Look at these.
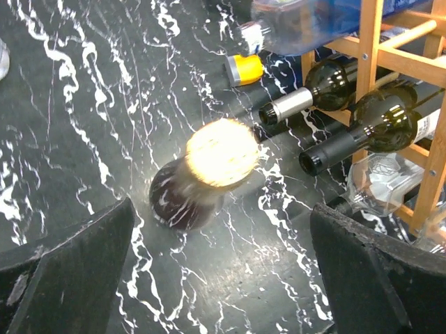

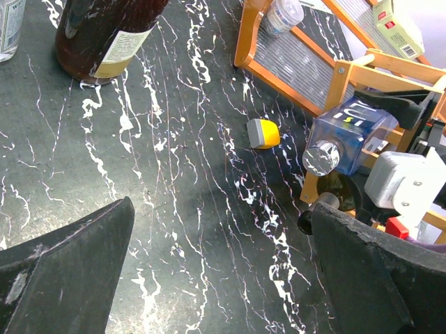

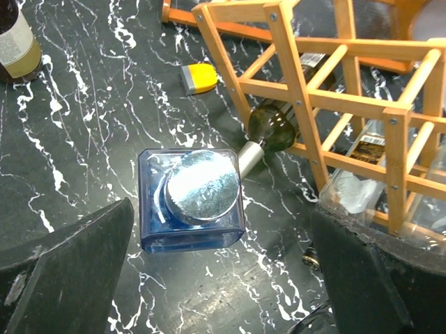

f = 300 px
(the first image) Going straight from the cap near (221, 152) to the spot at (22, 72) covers 16.9 inches.
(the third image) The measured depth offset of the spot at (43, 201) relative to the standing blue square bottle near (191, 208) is 10.4 inches.
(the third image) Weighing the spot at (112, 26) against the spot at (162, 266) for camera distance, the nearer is the spot at (162, 266).
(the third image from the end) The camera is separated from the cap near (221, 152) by 4.6 inches.
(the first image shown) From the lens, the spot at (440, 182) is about 13.0 inches away.
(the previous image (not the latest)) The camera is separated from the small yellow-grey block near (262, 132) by 18.0 inches.
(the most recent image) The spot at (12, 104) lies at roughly 16.6 inches from the camera.
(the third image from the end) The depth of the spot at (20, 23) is 16.9 inches.
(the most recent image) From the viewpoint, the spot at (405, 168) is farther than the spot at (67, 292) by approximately 9.4 inches.
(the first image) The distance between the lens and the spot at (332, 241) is 4.6 inches.
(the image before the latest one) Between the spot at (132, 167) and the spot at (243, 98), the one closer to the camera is the spot at (132, 167).
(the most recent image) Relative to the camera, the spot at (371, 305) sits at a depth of 3.4 inches.
